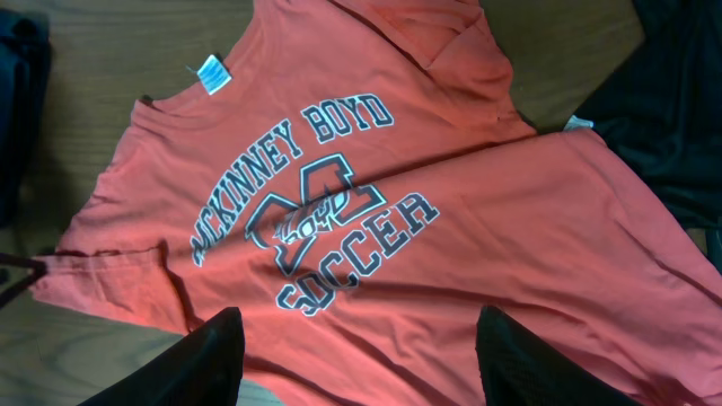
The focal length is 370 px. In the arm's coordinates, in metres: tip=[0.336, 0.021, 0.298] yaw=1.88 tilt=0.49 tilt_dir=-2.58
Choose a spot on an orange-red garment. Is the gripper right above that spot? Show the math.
Orange-red garment: pixel (307, 201)
Where the gripper would land: (396, 244)
Offset right in the picture ≈ -0.100 m
Offset up in the picture ≈ 0.048 m
Picture right, in the arm's axes = (cos(yaw), sin(yaw)) = (cos(1.88), sin(1.88)) = (-0.304, 0.953)
Picture up, in the arm's axes = (-sin(yaw), cos(yaw)) = (-0.953, -0.304)
Move = offset right × picture right + offset up × picture up = -0.100 × (-0.304, 0.953) + 0.048 × (-0.953, -0.304) = (-0.015, -0.110) m
New position = tip + move = (0.336, 0.021) + (-0.015, -0.110) = (0.321, -0.089) m
Length of the move = √((-0.015)² + (-0.110)²) = 0.111 m
Lined up (within 0.02 m)? 0.111 ≥ 0.02, so no
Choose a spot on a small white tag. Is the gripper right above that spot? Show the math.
Small white tag: pixel (214, 74)
Where the gripper would land: (396, 244)
Offset right in the picture ≈ -0.214 m
Offset up in the picture ≈ 0.198 m
Picture right, in the arm's axes = (cos(yaw), sin(yaw)) = (cos(1.88), sin(1.88)) = (-0.304, 0.953)
Picture up, in the arm's axes = (-sin(yaw), cos(yaw)) = (-0.953, -0.304)
Move = offset right × picture right + offset up × picture up = -0.214 × (-0.304, 0.953) + 0.198 × (-0.953, -0.304) = (-0.124, -0.264) m
New position = tip + move = (0.336, 0.021) + (-0.124, -0.264) = (0.212, -0.243) m
Length of the move = √((-0.124)² + (-0.264)²) = 0.292 m
Lined up (within 0.02 m)? 0.292 ≥ 0.02, so no
